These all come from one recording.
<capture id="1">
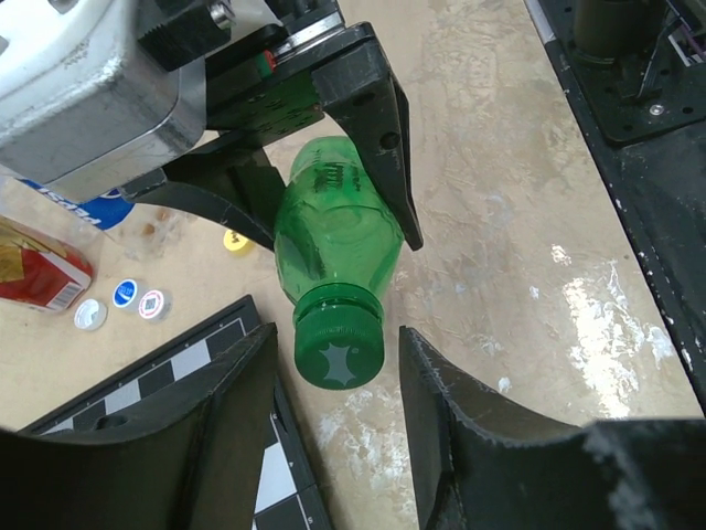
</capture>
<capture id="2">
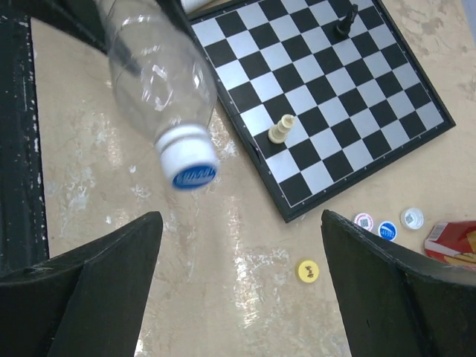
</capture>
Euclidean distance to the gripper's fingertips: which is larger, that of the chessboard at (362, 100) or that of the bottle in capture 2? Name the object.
The chessboard.
